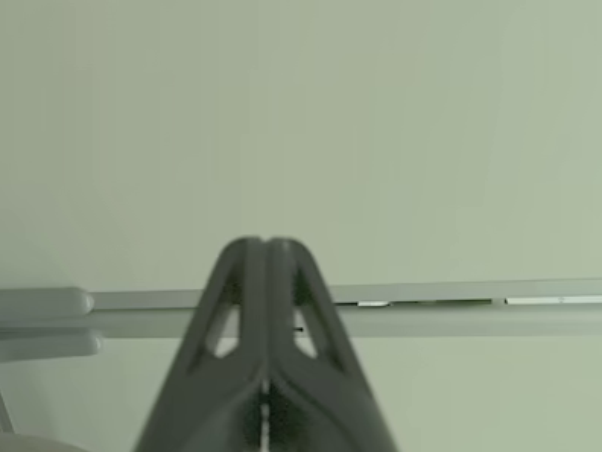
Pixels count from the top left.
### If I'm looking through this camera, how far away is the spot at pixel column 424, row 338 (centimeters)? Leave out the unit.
94.6

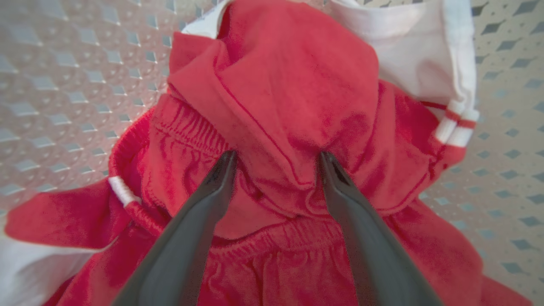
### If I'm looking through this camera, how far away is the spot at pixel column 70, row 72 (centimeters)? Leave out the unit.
8.2

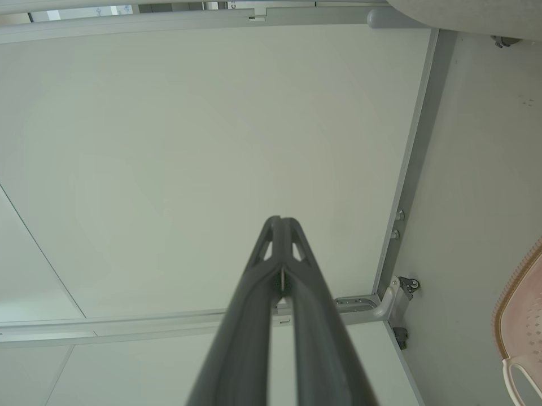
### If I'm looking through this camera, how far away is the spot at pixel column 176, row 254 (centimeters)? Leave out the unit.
94.1

